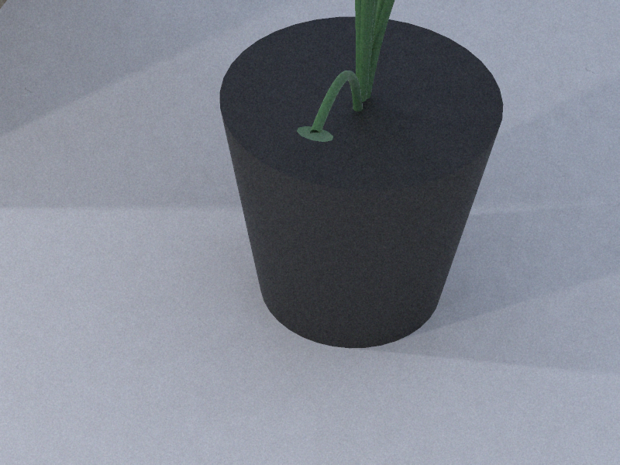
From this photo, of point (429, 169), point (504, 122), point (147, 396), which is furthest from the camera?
point (504, 122)

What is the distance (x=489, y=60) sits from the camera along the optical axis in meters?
0.977

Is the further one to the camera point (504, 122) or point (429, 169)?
point (504, 122)

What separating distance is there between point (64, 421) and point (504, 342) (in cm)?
20.5

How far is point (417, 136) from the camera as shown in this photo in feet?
2.453

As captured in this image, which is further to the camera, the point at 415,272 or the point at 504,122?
the point at 504,122

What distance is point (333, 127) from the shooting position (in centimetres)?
75.1

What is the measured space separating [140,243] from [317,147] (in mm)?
151

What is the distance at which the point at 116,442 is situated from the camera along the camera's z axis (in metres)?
0.762

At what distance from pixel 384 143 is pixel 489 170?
0.174m

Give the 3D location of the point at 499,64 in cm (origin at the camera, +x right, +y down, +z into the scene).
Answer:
(10.5, -9.3, 97.5)

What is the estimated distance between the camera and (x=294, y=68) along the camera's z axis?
0.781 m

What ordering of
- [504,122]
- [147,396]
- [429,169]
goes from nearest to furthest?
[429,169], [147,396], [504,122]

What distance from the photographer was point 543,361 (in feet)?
2.643

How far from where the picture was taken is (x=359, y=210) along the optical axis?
0.730 metres

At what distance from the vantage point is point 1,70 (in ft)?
3.144

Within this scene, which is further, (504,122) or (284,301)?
(504,122)

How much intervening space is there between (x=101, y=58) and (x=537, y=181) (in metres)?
0.251

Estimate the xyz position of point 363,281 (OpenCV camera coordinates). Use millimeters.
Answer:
(23, 22, 769)

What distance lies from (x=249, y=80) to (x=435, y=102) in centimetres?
8.2

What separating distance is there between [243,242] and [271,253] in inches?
3.22

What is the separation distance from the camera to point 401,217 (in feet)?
2.420

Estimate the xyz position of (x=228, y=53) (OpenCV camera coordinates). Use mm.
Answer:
(-45, -99, 975)
